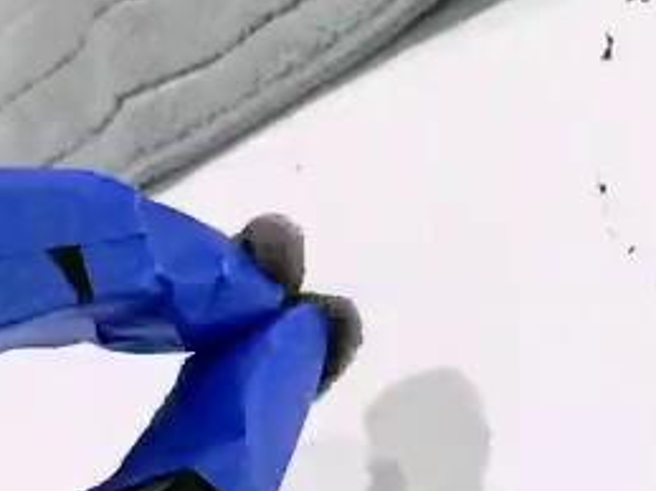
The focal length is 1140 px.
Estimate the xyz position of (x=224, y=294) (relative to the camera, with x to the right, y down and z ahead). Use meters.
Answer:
(-0.011, 0.005, 0.121)

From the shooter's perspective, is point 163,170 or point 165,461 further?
point 163,170

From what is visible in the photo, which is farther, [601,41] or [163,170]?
[163,170]

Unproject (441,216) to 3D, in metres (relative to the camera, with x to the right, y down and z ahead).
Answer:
(0.017, -0.004, 0.166)

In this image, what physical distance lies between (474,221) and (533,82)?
0.022 meters

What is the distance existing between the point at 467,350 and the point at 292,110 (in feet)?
0.205

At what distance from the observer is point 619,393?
13.8 centimetres

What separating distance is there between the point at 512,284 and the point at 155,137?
9.2 cm

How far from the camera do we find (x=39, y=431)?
21.5 cm

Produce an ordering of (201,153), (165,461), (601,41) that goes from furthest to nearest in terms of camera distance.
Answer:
(201,153)
(601,41)
(165,461)

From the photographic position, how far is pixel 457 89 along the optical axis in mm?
172

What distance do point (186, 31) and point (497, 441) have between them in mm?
112

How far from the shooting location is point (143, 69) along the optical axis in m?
0.230

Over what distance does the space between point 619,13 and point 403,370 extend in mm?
58

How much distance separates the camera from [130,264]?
0.106m

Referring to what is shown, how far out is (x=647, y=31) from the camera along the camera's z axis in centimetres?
15.0

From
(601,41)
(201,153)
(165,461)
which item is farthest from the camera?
(201,153)

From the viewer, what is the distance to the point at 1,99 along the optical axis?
0.896 ft

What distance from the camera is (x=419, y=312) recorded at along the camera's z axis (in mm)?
164

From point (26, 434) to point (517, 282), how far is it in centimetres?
10.9

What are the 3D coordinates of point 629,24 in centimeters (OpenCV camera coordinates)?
(4.1, -3.0, 15.2)

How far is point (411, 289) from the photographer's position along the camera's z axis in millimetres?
167

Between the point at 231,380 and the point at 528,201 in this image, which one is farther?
the point at 528,201
